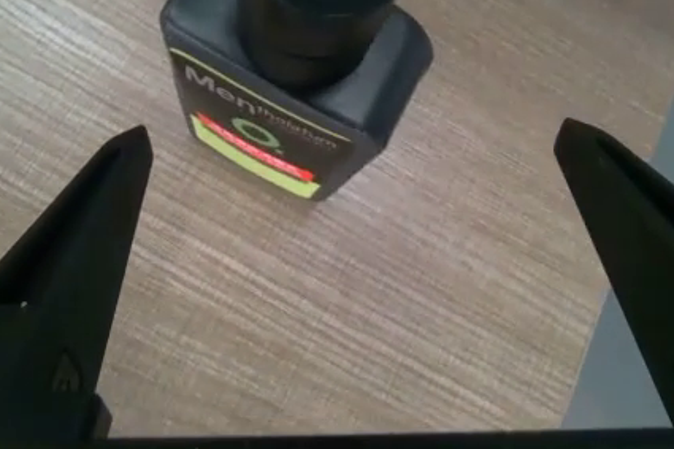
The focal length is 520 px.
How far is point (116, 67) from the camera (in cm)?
21.1
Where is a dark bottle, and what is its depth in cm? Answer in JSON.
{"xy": [300, 51], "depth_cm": 9.9}
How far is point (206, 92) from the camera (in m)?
0.14
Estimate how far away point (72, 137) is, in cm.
20.4
